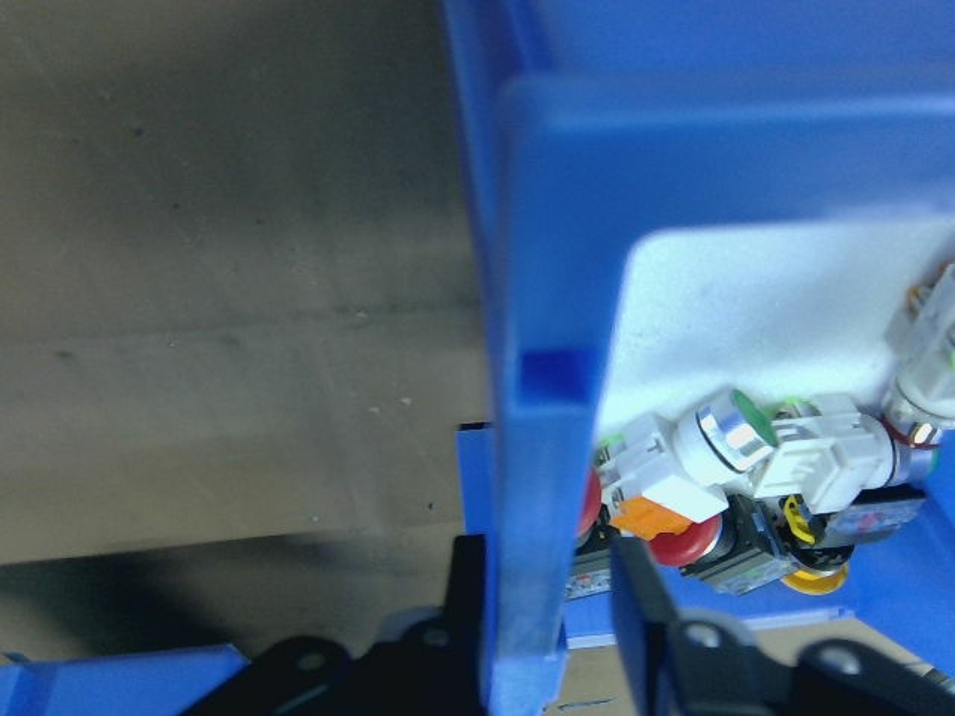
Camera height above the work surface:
187 millimeters
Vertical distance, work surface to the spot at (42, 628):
0 millimeters
